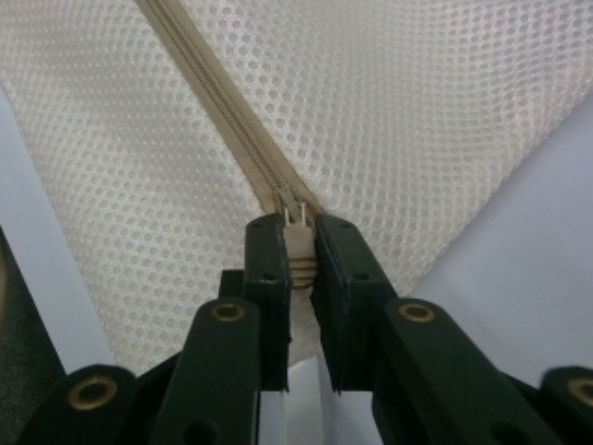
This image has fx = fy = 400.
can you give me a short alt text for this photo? a black robotic gripper pinching the beige pull of a zipper on white mesh fabric.
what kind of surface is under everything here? it looks like a plain, smooth white surface, with something dark and greenish beyond its edge at the left.
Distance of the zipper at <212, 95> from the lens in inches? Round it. ~5 inches
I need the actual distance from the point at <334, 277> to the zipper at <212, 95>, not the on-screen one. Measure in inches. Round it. ~3 inches
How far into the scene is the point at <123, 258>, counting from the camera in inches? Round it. ~5 inches
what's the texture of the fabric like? it's a mesh covered in lots of tiny holes, a bit like a honeycomb.
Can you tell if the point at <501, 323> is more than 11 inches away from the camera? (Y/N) N
